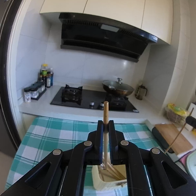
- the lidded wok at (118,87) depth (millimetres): 871
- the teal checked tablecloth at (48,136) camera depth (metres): 0.478
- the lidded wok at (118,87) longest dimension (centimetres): 29.3
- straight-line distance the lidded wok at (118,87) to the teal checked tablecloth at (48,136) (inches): 26.0
